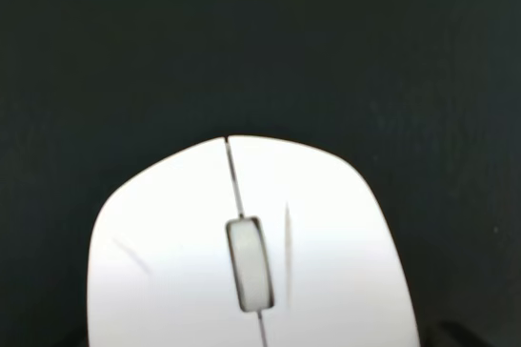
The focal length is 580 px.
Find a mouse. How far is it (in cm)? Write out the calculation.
Position in the image: (249, 299)
Endpoints: (88, 281), (406, 281)
Apparent span = 406 - 88 = 318 px
Actual span ~ 5.3 cm
Depth = focal length * actual span / apparent span = 580 * 5.3 / 318 = 9.7 cm
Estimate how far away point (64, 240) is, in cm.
10.4
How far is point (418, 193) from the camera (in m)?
0.116
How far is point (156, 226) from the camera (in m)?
0.097
